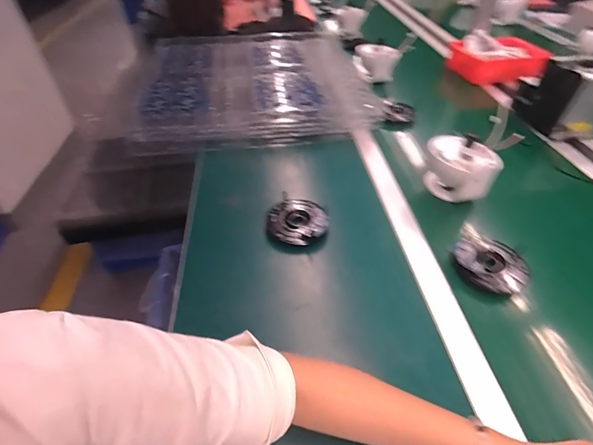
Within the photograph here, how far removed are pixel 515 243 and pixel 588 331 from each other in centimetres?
27.0

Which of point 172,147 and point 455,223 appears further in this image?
point 172,147

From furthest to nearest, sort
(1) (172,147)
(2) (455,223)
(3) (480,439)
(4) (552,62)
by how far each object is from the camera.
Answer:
(4) (552,62)
(1) (172,147)
(2) (455,223)
(3) (480,439)

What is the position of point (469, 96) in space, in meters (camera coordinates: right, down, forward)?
(0.594, -0.433, 1.123)

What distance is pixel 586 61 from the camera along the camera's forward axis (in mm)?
737

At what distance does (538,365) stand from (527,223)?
619mm

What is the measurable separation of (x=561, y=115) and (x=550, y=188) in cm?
20.4

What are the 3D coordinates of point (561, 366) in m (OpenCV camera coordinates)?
(0.331, 0.179, 0.408)

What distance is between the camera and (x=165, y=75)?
0.868m

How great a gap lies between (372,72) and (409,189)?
0.474 metres

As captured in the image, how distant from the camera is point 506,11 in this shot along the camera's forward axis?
1.523m

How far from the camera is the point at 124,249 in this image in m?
1.243

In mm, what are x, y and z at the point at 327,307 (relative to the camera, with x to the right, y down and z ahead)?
(45, 121, 466)

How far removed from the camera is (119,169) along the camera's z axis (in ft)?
4.241

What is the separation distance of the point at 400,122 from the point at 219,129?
448 millimetres

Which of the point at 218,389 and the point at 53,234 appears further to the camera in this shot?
the point at 53,234

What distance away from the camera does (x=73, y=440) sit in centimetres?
14.0

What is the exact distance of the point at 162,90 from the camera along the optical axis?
2.661 ft

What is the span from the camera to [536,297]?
0.931 m

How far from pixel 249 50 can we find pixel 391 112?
0.579m

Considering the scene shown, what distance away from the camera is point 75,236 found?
1101mm

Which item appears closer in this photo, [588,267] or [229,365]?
[229,365]

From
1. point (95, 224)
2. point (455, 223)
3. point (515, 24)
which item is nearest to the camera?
point (455, 223)
